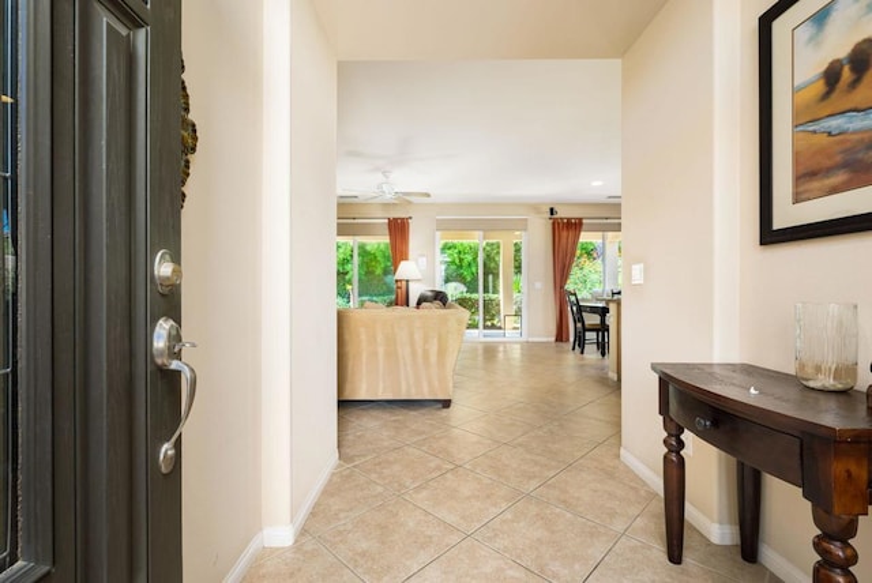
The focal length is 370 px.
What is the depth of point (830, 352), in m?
1.03
